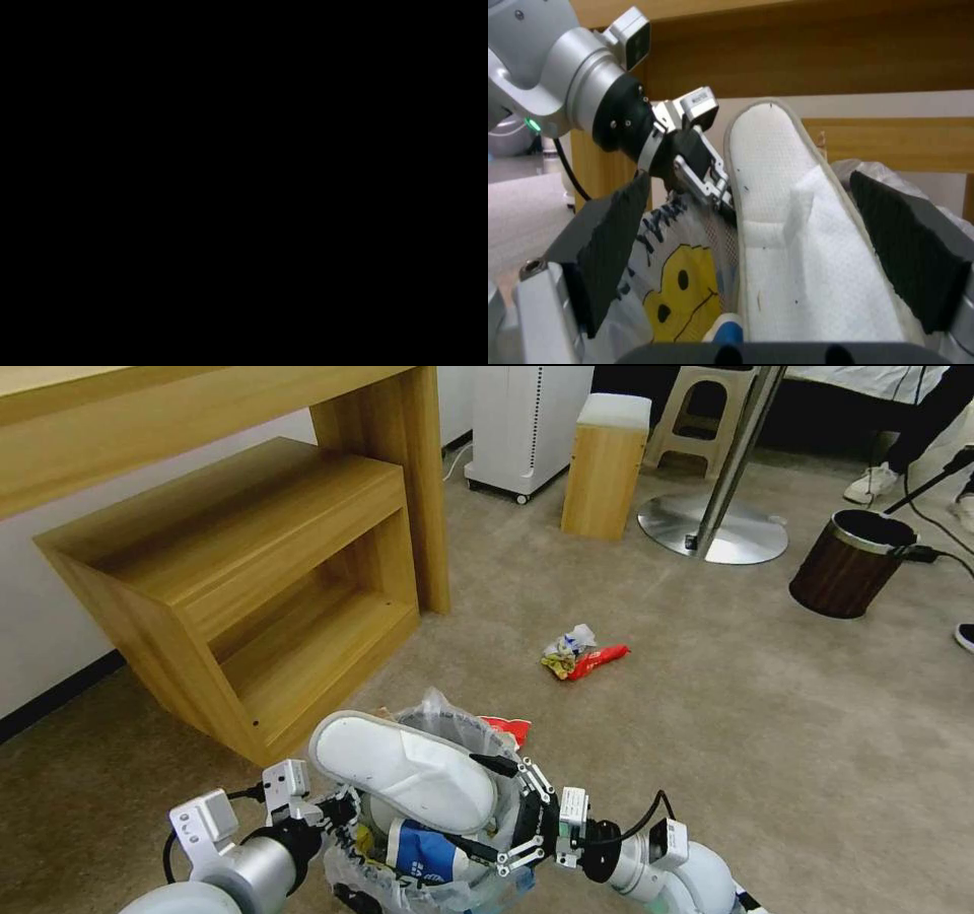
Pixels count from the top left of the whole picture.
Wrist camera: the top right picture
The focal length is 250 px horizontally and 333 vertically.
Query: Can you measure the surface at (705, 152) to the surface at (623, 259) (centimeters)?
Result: about 14.7 cm
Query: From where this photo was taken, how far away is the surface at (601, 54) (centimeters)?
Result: about 23.8 cm
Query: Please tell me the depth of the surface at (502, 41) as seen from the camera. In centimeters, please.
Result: about 21.9 cm
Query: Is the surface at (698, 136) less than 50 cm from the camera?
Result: yes
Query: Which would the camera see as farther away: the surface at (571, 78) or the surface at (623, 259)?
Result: the surface at (571, 78)
